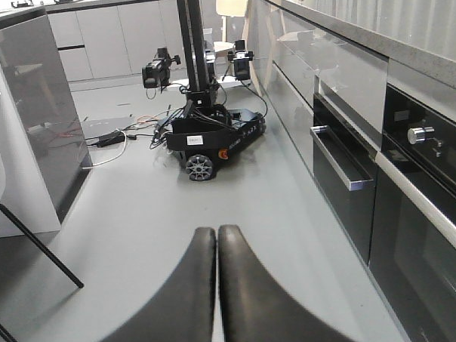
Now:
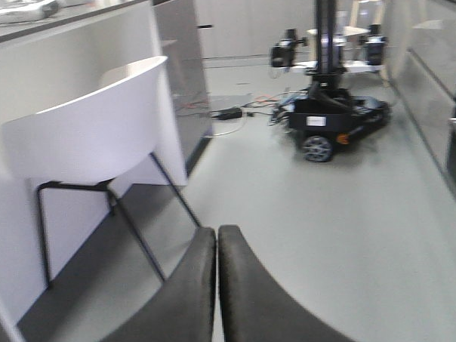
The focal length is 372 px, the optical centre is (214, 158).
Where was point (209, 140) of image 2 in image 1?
[88, 171]
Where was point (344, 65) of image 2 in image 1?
[217, 81]
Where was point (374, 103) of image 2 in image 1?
[248, 115]
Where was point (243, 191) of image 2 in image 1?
[127, 225]
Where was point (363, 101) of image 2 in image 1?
[239, 114]
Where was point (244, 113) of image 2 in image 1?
[127, 137]
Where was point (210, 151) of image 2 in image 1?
[89, 184]
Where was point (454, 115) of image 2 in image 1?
[313, 123]
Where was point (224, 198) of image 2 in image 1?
[106, 237]
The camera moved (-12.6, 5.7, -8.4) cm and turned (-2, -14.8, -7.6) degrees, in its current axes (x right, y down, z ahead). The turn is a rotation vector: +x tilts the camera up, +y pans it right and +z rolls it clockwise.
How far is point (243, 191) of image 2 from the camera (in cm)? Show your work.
Same point in image 1: (127, 225)
Lens distortion: small
With the camera's turn undone = (127, 225) rotated by (2, 14.8, 7.6) degrees = (218, 205)
Disparity in x = 218 − 243 = -25 px
Pixels from centre = 218 − 214 = 4 px
Depth = (focal length × move right − pixels from centre × move ahead) / disparity = (372 × (-12.6) − 4 × (-8.4)) / (-25) = (-4687.2 − (-33.6)) / (-25) = -4653.6 / (-25) = 186.1 cm
